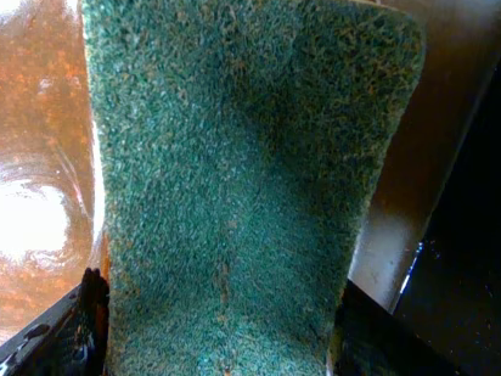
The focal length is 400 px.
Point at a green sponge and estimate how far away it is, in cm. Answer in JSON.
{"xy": [254, 73], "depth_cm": 6.7}
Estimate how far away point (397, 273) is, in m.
0.124
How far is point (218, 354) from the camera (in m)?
0.086
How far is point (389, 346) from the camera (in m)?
0.063
